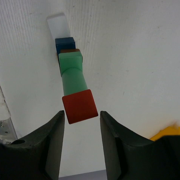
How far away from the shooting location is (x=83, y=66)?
29.2cm

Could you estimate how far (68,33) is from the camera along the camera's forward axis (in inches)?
9.69

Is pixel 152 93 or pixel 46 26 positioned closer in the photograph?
pixel 46 26

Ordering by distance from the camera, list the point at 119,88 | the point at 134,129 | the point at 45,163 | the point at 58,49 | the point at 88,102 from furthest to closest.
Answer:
the point at 134,129, the point at 119,88, the point at 58,49, the point at 88,102, the point at 45,163

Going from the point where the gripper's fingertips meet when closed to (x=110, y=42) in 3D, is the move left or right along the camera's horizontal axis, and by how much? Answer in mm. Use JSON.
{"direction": "right", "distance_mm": 45}

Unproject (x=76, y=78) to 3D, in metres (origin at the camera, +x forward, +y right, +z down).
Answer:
(0.178, -0.016, -0.013)

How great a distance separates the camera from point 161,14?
265 millimetres

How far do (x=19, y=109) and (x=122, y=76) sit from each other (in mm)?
235

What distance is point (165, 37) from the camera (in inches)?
11.48

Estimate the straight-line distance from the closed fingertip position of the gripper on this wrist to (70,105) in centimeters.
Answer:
1.5

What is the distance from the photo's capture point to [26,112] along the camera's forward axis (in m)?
0.326

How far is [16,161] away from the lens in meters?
0.045

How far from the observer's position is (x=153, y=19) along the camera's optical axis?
26.7 centimetres

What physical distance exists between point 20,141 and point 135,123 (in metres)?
0.407

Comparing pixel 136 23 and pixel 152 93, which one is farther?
pixel 152 93

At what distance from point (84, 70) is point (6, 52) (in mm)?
142

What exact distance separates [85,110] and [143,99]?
0.283 meters

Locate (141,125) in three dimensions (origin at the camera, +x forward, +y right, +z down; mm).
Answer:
(449, 156, 109)

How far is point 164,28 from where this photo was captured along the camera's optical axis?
11.07 inches

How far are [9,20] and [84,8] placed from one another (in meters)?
0.116

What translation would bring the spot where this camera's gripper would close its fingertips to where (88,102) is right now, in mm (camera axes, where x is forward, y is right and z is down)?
(-6, 5, -8)

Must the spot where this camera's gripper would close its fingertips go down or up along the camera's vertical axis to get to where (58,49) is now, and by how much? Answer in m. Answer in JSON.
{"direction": "up", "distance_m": 0.082}

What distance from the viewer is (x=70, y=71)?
0.617 feet

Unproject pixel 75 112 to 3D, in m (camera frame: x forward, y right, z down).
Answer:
(0.140, -0.014, 0.021)

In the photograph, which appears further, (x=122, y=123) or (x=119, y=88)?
(x=122, y=123)

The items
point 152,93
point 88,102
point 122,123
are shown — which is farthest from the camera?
point 122,123

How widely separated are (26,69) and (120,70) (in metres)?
0.189
